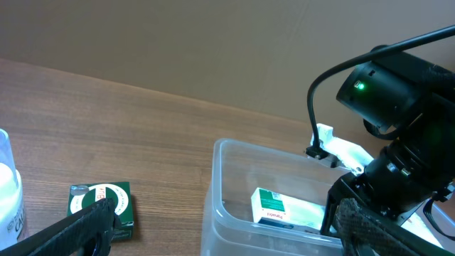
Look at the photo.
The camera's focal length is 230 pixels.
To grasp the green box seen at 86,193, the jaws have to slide left.
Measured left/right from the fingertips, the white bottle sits 145 mm to the left.
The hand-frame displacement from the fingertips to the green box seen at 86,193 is 157 mm to the left, 104 mm down and 126 mm forward.
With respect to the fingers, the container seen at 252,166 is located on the right.
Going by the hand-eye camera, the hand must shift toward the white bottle down.
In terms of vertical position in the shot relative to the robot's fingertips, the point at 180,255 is further down.
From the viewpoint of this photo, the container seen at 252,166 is 308 mm away.
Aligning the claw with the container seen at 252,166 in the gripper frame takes 32 mm to the right and 109 mm down.
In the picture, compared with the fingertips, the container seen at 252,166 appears higher.
